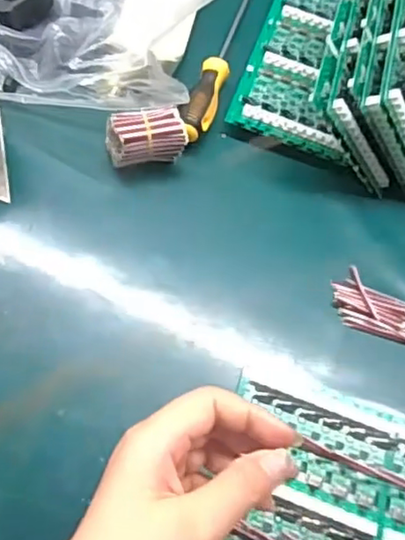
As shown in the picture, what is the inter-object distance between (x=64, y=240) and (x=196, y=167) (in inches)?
4.88

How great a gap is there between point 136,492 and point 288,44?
0.414m

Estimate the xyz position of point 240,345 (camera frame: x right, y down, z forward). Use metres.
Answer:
(0.025, 0.051, 0.429)

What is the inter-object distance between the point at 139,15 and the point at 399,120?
9.75 inches

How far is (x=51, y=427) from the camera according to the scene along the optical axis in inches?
15.09

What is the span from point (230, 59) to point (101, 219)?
0.191m

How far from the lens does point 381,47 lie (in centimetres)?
45.7

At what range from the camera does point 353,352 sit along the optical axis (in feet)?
1.461

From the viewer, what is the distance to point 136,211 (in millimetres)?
467

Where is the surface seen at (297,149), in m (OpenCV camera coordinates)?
(0.076, -0.100, 0.499)

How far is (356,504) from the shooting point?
399 millimetres

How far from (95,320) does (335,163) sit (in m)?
0.234

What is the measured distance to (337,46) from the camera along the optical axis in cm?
46.0

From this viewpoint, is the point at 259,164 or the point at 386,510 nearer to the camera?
the point at 386,510

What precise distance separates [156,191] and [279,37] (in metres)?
0.189

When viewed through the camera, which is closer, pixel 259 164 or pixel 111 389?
pixel 111 389

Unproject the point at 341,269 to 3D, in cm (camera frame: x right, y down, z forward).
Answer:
(10.2, -0.2, 47.0)

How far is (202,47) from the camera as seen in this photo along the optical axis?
53.8 cm

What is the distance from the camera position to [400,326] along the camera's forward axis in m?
0.450

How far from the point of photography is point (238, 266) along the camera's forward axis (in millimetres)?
455
